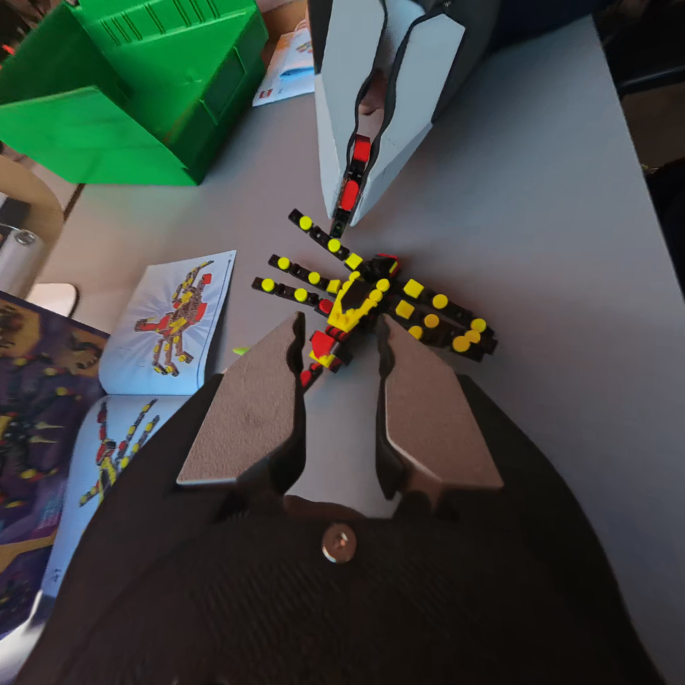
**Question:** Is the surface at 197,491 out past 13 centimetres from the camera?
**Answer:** no

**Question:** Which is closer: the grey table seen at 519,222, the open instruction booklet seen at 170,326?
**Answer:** the grey table

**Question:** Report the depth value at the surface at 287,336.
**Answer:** 11 centimetres

